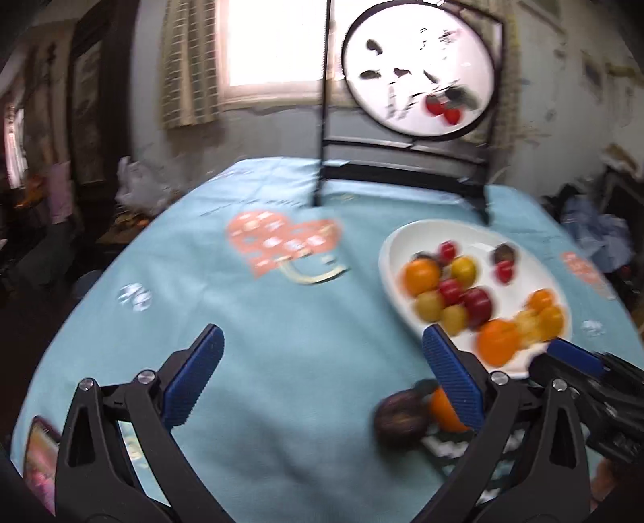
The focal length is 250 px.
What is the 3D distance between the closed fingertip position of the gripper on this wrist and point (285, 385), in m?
0.082

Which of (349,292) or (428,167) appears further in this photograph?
(428,167)

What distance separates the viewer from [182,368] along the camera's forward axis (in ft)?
0.238

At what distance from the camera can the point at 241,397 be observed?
158 millimetres

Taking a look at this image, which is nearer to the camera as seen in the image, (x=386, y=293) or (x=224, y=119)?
(x=386, y=293)

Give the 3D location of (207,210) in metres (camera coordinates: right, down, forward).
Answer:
(-0.185, -0.073, 0.365)

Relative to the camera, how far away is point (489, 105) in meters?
0.315

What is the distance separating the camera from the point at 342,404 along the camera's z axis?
0.161 metres

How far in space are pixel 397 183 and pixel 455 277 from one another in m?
0.273

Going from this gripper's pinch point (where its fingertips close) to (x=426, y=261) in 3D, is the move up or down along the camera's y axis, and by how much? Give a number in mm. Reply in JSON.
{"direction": "up", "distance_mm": 29}

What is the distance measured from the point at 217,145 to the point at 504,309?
4.086ft

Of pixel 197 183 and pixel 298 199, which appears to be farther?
pixel 197 183

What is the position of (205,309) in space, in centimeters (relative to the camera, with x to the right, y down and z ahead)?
(-11.6, 5.4, 22.2)

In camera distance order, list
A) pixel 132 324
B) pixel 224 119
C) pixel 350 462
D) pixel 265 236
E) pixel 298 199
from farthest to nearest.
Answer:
1. pixel 224 119
2. pixel 298 199
3. pixel 265 236
4. pixel 132 324
5. pixel 350 462

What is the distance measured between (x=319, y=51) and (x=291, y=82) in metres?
0.201

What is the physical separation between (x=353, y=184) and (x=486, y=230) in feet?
0.936

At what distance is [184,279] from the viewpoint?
0.820ft

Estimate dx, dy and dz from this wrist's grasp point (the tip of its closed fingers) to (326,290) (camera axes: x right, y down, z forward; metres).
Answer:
(0.005, 0.002, 0.126)

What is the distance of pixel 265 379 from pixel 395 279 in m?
0.160

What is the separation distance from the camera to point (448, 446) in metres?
0.123

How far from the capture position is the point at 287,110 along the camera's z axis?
94.2 cm

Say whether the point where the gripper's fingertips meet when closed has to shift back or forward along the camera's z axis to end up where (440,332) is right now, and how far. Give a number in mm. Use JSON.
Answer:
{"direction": "back", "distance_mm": 33}

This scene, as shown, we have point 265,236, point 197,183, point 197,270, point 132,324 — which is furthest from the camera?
point 197,183

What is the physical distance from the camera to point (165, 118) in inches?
31.18

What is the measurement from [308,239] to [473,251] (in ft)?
0.788

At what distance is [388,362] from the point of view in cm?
18.9

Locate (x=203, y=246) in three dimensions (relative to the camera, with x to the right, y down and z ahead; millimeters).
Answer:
(-153, -12, 295)
